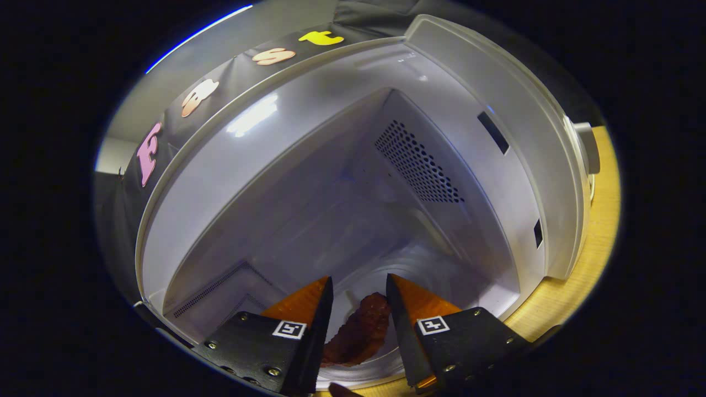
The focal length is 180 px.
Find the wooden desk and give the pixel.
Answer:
(598, 221)

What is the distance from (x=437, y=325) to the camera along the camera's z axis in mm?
57
